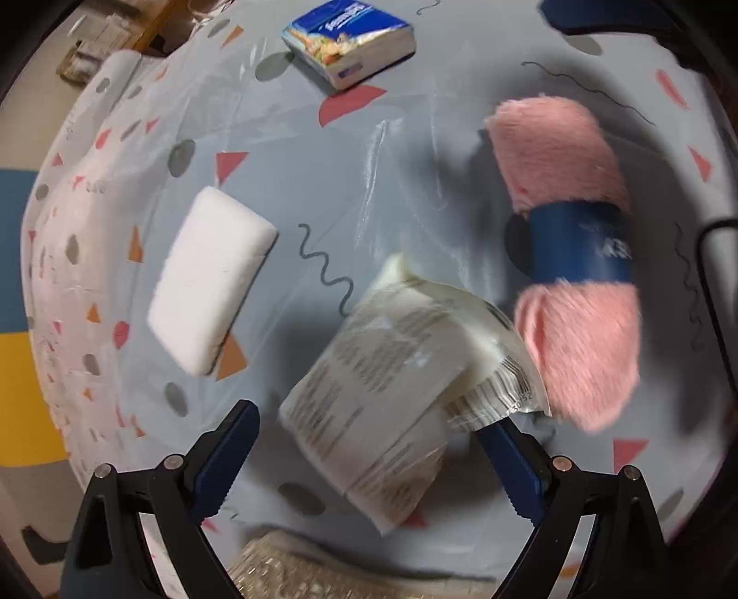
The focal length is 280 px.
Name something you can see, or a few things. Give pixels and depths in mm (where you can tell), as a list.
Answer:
- blue Tempo tissue pack (351, 42)
- white sponge block (211, 276): 123 mm
- white printed plastic packet (396, 396)
- blue band (571, 258)

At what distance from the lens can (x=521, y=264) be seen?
10.6 centimetres

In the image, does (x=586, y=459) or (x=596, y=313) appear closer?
(x=596, y=313)

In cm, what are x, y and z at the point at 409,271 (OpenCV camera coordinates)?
(1.8, -2.2, 11.9)

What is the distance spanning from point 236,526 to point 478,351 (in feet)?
0.787

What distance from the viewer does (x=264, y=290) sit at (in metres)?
0.142

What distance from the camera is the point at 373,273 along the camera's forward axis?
12.5cm

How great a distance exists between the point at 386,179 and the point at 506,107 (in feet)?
0.212

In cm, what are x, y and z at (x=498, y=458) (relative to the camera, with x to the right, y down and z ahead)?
(4.8, 5.0, 8.7)

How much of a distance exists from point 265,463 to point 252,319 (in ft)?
0.299

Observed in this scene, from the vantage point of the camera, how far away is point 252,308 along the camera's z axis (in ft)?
0.476

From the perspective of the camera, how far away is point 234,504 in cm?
17.1

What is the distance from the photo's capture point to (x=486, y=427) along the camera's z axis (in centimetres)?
9.8

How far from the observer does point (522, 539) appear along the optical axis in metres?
0.112

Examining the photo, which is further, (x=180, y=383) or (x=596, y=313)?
(x=180, y=383)

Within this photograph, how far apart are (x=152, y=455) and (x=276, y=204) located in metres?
0.264

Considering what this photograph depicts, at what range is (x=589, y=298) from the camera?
68mm

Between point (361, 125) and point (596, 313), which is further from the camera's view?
point (361, 125)
